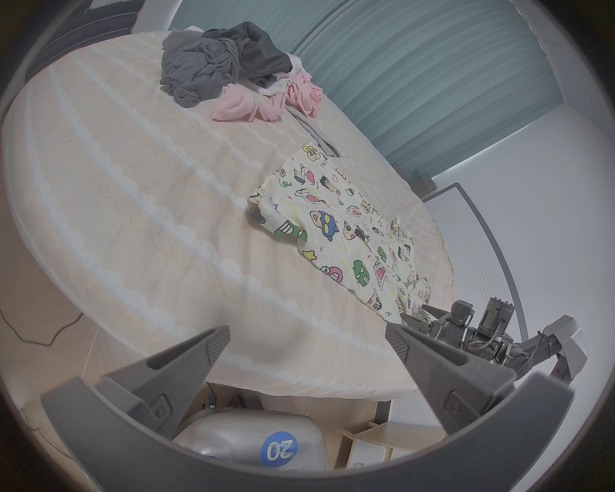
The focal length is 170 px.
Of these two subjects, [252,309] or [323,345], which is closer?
[252,309]

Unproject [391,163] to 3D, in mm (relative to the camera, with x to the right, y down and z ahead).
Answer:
(889, -863, 1515)

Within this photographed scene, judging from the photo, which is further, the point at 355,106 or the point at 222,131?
the point at 355,106

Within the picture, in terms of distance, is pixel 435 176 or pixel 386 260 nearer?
pixel 386 260

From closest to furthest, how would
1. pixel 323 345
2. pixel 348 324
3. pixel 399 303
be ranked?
1. pixel 323 345
2. pixel 348 324
3. pixel 399 303

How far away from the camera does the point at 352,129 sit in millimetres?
869

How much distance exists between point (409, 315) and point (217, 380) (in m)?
0.375

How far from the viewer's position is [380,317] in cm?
30.3

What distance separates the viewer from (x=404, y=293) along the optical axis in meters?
0.350

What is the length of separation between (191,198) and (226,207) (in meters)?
0.042

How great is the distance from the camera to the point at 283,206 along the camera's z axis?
7.98 inches

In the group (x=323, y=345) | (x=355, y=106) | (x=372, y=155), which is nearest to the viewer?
(x=323, y=345)

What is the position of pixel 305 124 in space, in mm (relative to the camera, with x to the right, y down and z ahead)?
(-2, -356, 419)

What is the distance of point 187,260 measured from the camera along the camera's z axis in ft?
0.446

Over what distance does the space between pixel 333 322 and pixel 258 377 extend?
0.402 ft

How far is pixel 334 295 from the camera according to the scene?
243 millimetres

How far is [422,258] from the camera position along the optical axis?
0.633 meters

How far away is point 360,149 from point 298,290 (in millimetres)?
816

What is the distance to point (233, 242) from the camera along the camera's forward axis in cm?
17.4

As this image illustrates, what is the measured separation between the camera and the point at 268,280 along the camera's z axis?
0.186 meters

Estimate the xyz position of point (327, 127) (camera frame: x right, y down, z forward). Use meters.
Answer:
(0.080, -0.456, 0.552)

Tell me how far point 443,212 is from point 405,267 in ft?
3.687

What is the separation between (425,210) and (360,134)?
0.672 m
